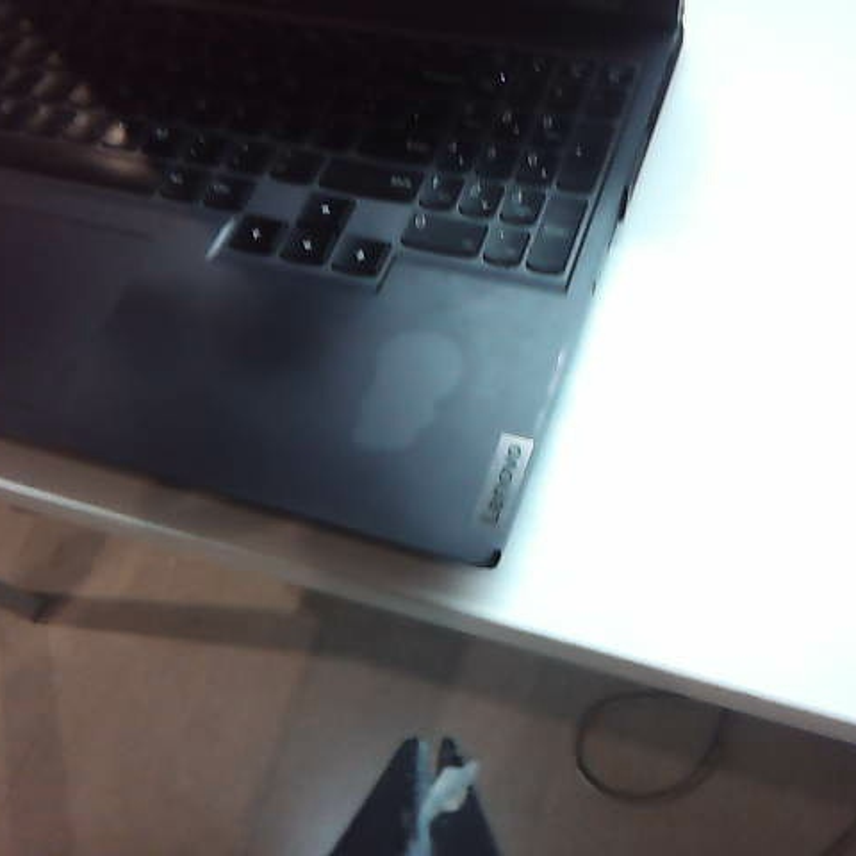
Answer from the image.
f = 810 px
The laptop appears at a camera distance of 292 mm.
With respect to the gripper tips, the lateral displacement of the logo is 10 mm right.
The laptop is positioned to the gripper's left.
